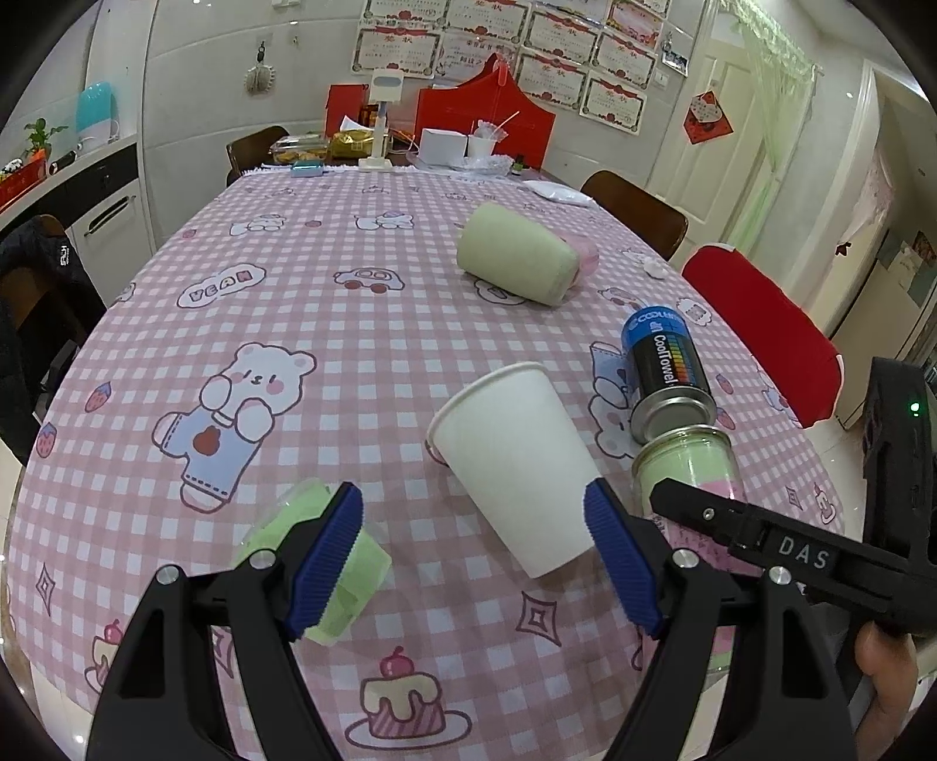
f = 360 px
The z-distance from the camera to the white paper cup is 15.0 cm.
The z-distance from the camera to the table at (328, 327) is 26.8 cm.
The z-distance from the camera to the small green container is 10.8 cm.
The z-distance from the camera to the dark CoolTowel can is 22.2 cm.
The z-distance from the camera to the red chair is 54.5 cm.
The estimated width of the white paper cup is 5.7 cm.
